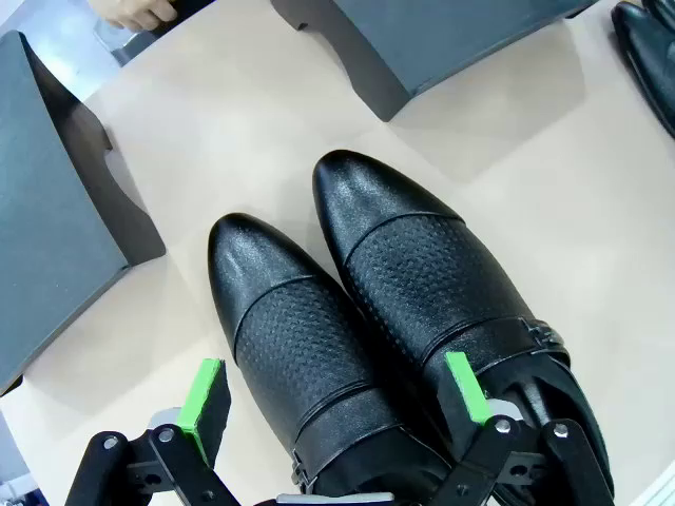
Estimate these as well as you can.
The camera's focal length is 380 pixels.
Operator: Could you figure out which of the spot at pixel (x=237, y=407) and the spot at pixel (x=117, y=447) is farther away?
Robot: spot at pixel (x=237, y=407)
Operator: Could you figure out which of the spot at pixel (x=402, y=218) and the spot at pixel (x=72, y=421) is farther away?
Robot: spot at pixel (x=72, y=421)
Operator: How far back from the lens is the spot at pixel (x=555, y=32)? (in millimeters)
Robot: 268
